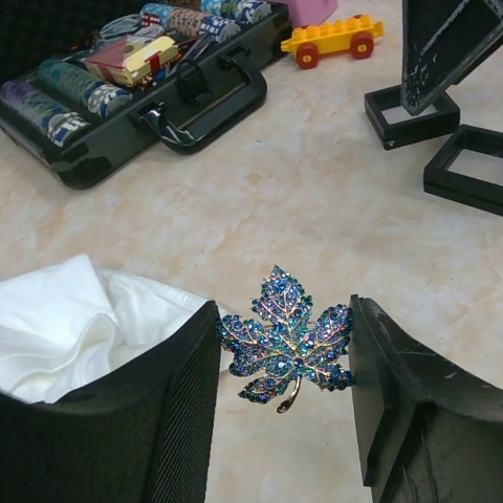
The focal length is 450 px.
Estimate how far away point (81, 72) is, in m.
0.501
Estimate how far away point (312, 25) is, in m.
0.595
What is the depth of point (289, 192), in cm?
40.2
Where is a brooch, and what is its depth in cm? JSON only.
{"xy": [290, 340], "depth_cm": 13.2}
